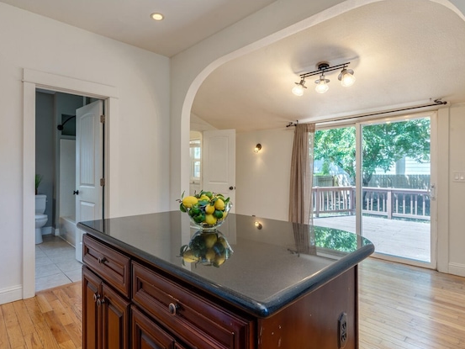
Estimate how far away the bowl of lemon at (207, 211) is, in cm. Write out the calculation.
Edges: (179, 208), (230, 208)
Physical size ≈ 23.8 cm
Apparent size = 230 - 179 = 51 px
Focal length ≈ 270 px
Depth = focal length * physical size / apparent size = 270 * 23.8 / 51 = 126.0 cm
